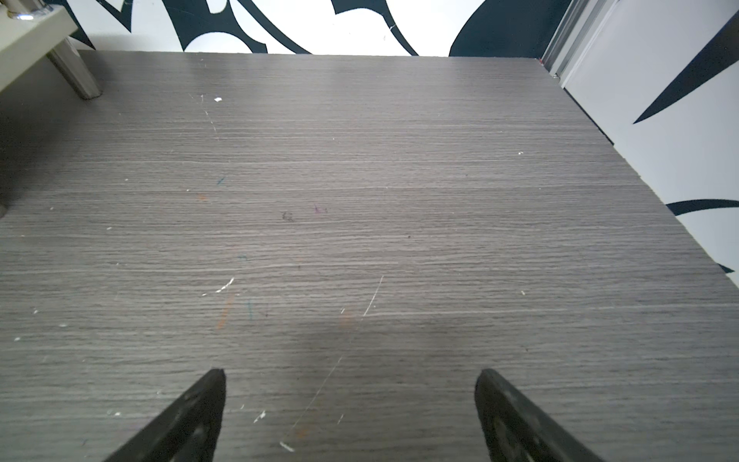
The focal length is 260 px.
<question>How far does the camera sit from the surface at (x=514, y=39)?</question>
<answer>374mm</answer>
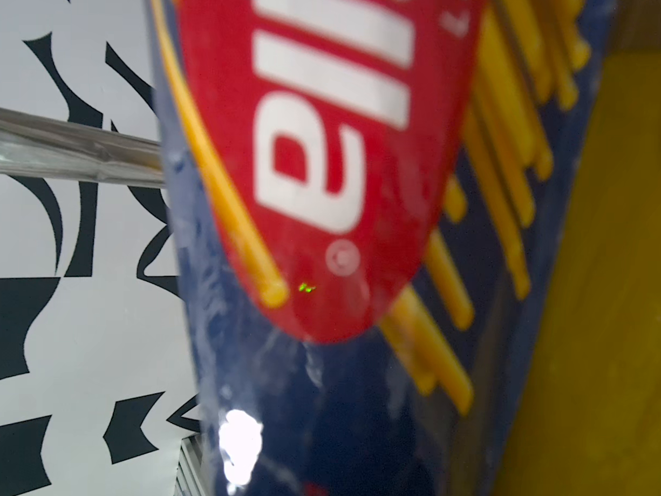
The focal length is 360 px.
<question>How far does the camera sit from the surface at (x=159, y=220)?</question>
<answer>424mm</answer>
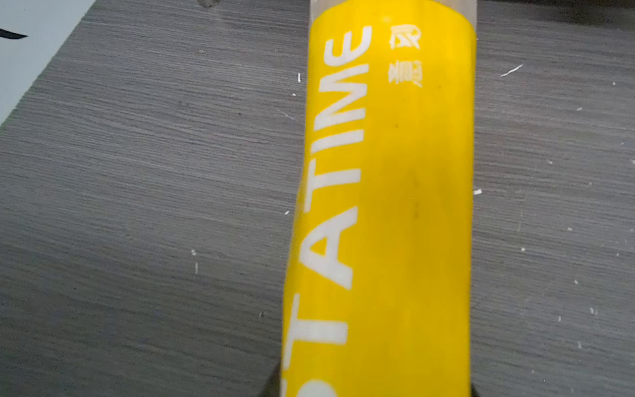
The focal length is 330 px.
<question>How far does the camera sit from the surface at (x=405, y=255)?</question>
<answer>67mm</answer>
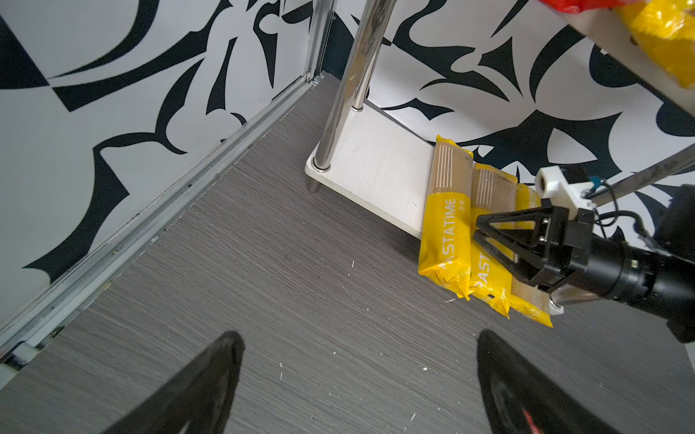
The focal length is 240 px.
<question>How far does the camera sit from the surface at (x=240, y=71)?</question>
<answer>408mm</answer>
